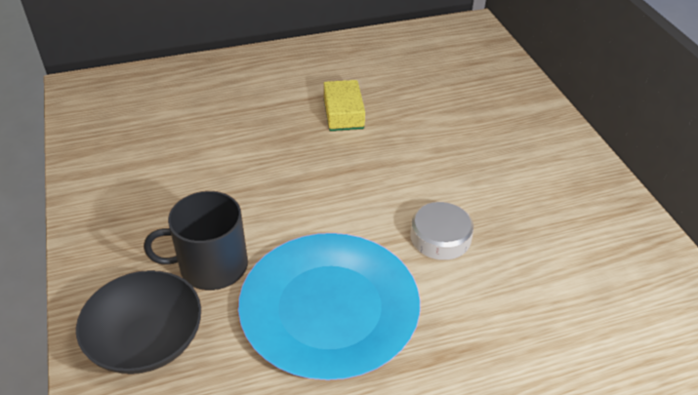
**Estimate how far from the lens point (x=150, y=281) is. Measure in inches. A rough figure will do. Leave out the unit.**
35

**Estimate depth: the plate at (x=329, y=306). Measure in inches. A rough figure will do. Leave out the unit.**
35

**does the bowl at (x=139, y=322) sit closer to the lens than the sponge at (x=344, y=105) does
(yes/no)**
yes

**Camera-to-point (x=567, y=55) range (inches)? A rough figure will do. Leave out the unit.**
47

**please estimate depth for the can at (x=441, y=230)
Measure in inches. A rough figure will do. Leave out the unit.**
37

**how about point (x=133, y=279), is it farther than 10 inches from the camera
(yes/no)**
yes

